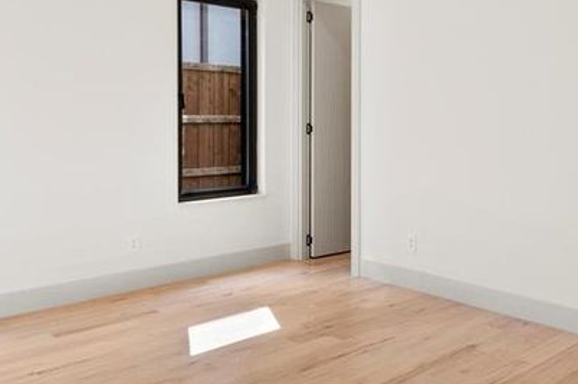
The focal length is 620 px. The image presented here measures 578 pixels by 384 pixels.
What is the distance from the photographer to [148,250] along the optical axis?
4.48m

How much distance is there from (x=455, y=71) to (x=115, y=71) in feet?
7.50

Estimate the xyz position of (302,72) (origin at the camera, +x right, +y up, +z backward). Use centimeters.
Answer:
(12, 102, -512)

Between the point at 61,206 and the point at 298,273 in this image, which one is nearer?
the point at 61,206

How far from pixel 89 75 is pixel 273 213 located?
192 cm

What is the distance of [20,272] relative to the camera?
3899 millimetres

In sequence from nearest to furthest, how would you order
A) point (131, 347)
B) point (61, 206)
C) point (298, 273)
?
point (131, 347) < point (61, 206) < point (298, 273)

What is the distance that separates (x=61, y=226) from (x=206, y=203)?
3.66 feet

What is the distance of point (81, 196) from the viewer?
411cm

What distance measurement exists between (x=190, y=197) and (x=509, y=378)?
2654 mm

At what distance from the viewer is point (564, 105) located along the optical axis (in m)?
3.41

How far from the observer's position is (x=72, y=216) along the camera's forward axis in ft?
13.4

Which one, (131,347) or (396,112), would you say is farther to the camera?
(396,112)

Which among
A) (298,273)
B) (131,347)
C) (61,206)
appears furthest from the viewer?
(298,273)

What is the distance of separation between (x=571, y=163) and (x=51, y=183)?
10.3ft

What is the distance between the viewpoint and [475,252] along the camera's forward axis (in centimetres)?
398

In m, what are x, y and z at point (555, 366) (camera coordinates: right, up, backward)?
(1.28, -0.81, -3.05)

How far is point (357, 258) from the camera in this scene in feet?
15.6

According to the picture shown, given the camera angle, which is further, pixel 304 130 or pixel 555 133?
pixel 304 130

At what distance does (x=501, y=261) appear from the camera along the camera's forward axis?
3.84m

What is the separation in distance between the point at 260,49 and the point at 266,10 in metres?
0.33

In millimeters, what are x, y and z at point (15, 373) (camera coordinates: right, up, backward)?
(-1282, -830, -3025)

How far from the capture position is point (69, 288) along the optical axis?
13.5 feet
